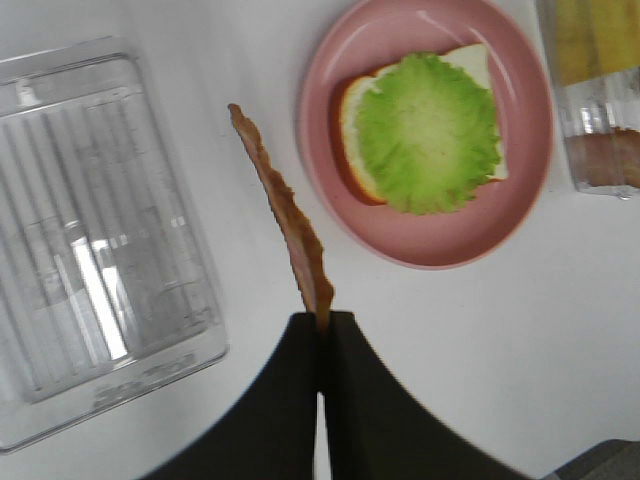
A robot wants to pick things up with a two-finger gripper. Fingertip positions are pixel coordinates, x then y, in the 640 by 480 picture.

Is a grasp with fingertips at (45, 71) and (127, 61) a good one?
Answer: No

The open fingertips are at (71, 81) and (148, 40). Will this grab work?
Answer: No

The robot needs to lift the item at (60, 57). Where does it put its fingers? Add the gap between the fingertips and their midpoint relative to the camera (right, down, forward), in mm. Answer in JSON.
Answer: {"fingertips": [[69, 29], [105, 102]], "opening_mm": 46, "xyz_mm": [-139, -91, 300]}

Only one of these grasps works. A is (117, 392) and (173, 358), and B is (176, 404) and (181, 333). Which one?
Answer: B

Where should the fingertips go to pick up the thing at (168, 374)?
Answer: [[150, 349], [156, 393]]

